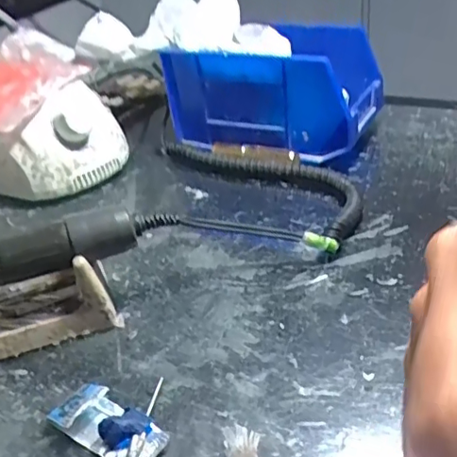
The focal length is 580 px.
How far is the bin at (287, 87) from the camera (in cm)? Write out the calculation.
Opposite edges: (166, 91), (383, 91)
True span ≈ 19.4 cm
Span in pixels = 383 - 166 = 217 px
Depth = focal length * true span / span in pixels = 580 * 19.4 / 217 = 51.9 cm
